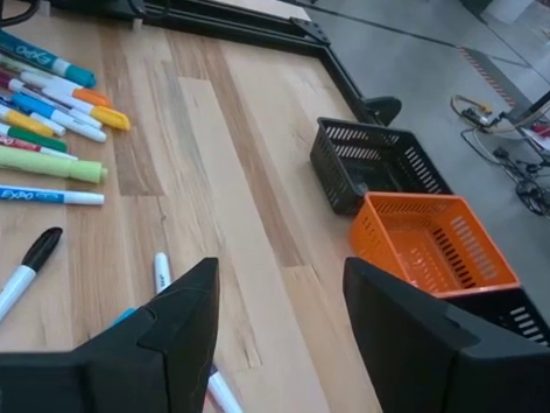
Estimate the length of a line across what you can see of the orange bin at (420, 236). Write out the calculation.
Physical size ≈ 15.7 cm
Edge pixels: (349, 242), (495, 248)
Size in pixels = √((495 − 349)² + (248 − 242)²) = 146 px
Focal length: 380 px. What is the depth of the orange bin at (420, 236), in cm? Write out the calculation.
Distance from the camera = focal length × physical size / size in pixels = 380 × 15.7 / 146 = 40.9 cm
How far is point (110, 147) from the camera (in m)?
0.361
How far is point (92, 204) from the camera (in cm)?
31.7
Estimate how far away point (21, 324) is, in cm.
24.5
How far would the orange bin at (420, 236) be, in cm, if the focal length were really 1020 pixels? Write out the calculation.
Distance from the camera = focal length × physical size / size in pixels = 1020 × 15.7 / 146 = 109.7 cm
